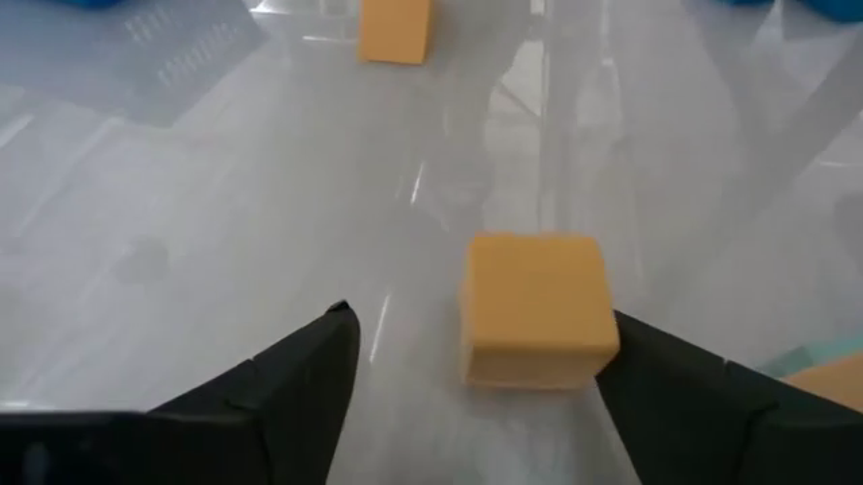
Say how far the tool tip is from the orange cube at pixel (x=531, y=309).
Approx. 2.2 cm.
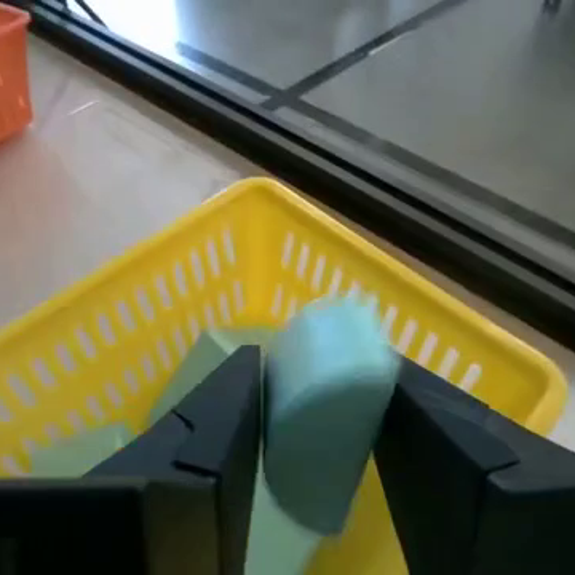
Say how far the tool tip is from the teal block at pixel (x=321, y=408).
Approx. 2.5 cm.
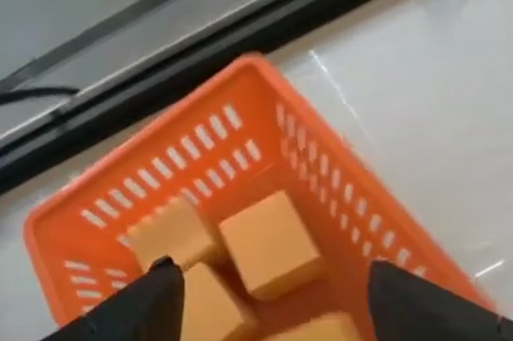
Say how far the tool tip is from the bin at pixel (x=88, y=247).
Approx. 10.7 cm.
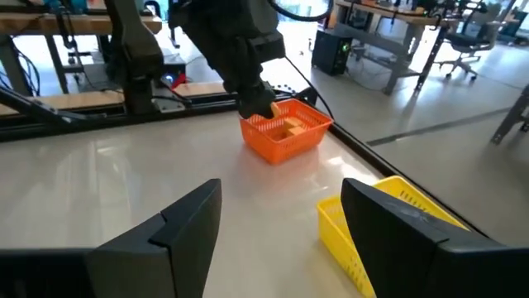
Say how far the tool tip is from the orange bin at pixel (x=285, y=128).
Approx. 44.1 cm.
